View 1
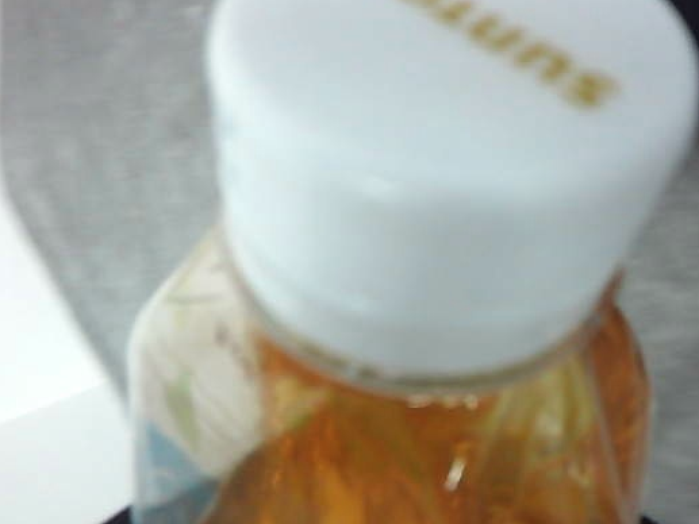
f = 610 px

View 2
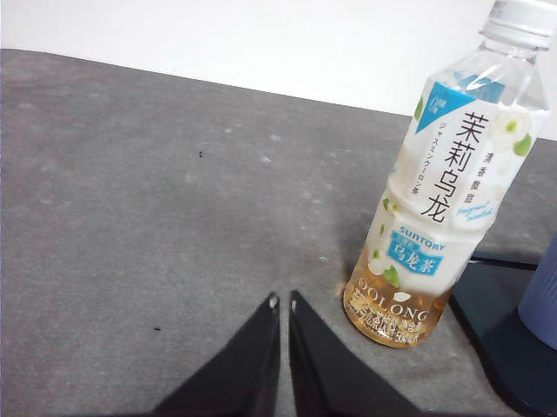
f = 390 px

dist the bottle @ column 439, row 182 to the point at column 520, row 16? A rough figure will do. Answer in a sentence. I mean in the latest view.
It's about 81 mm.

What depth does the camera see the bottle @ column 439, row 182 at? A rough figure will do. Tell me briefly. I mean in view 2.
Around 206 mm.

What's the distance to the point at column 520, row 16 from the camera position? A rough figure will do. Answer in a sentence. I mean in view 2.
I'd say 174 mm.

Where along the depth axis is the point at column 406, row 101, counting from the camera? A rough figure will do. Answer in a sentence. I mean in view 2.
That's 732 mm.

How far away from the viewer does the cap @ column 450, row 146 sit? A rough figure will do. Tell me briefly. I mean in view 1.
Depth: 224 mm.

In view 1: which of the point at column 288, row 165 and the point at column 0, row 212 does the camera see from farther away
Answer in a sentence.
The point at column 0, row 212 is the more distant one.

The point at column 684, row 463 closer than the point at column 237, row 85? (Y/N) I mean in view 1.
Y

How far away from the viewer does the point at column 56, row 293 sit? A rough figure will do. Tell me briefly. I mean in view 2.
Estimated at 256 mm.

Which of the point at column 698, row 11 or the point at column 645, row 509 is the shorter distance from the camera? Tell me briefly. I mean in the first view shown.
The point at column 698, row 11.

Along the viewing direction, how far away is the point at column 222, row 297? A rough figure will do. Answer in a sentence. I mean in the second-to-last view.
It's roughly 275 mm from the lens.

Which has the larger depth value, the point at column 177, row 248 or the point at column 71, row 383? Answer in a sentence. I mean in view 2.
That's the point at column 177, row 248.

